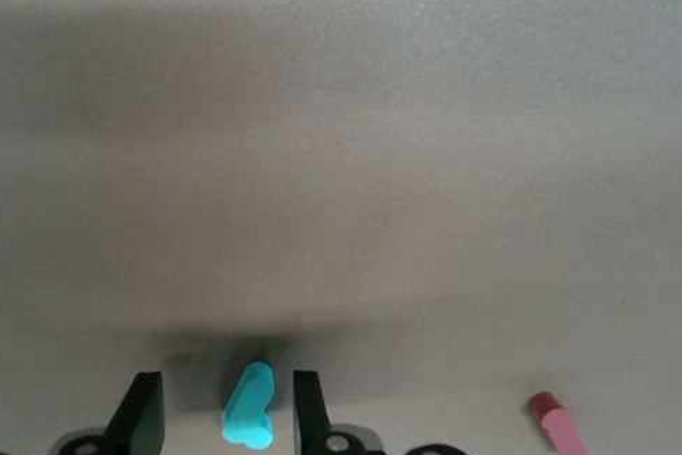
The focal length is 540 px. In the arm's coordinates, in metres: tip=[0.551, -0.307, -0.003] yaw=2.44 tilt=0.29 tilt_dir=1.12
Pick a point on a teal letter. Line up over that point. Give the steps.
Teal letter: pixel (249, 406)
Where the gripper would land: (227, 403)
Error right in the image ≈ 0.006 m
Error up in the image ≈ 0.002 m
Image right, in the arm's axes = (cos(yaw), sin(yaw)) = (cos(2.44), sin(2.44)) = (-0.764, 0.645)
Image up, in the arm's axes = (-sin(yaw), cos(yaw)) = (-0.645, -0.764)
Move = error right × image right + error up × image up = 0.006 × (-0.764, 0.645) + 0.002 × (-0.645, -0.764) = (-0.006, 0.002) m
Goal = tip + move = (0.551, -0.307) + (-0.006, 0.002) = (0.545, -0.305) m
Length of the move = √((-0.006)² + 0.002²) = 0.006 m
Lined up before the move (within 0.02 m)? 0.006 < 0.02, so yes
